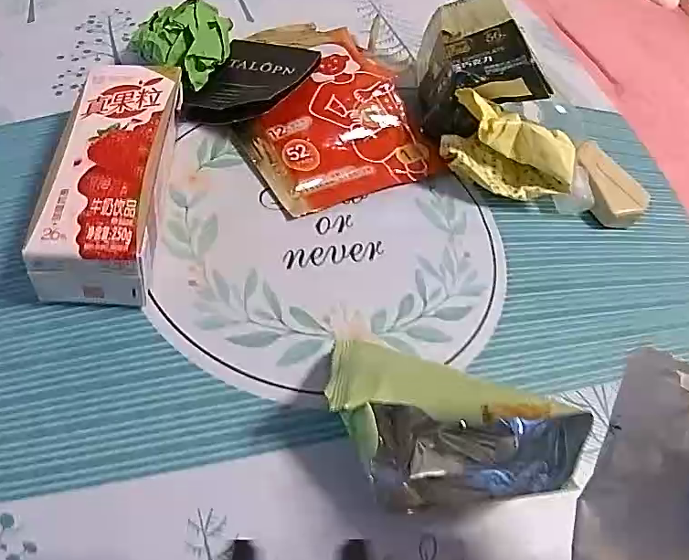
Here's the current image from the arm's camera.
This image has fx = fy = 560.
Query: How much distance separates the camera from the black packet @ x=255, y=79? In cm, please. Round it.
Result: Around 32 cm.
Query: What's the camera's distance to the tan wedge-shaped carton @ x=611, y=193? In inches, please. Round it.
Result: 13 in, roughly.
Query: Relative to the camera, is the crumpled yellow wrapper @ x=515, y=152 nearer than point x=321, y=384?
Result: No
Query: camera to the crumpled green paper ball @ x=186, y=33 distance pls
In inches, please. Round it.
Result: The depth is 12 in.
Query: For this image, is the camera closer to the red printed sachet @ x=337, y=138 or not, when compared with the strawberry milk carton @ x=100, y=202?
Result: No
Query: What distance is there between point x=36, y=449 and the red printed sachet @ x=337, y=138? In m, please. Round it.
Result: 0.22 m
